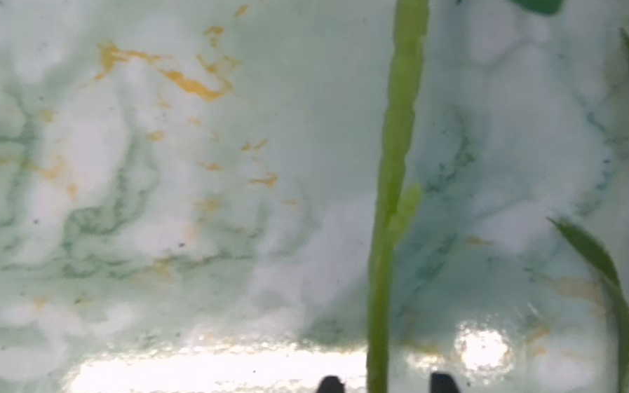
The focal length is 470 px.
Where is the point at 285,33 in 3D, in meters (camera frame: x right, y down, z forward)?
(-0.006, -0.033, 0.100)

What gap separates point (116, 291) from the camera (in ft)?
0.394

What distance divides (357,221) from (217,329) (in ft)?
0.138

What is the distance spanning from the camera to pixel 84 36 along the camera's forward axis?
0.105 metres

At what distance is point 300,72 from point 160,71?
3.0cm

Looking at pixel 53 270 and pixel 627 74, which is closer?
pixel 627 74

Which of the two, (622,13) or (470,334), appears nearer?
(622,13)

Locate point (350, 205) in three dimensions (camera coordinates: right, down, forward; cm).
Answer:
(0.9, 0.2, 10.9)

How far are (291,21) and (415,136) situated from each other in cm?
3.6

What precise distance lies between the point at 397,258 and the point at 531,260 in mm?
31

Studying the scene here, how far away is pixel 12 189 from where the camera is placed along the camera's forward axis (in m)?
0.116

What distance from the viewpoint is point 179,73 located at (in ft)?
0.343

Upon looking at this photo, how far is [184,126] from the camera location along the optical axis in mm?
108

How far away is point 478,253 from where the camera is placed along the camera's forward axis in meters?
0.108

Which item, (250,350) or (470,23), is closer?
(470,23)

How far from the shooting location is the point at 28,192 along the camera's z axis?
116mm

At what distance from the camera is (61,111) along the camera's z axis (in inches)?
4.32

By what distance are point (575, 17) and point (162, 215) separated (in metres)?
0.101

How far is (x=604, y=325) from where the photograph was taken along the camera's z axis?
0.361 ft

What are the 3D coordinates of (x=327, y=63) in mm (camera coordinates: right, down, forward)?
(3, -27, 101)

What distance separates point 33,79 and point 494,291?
0.371 feet
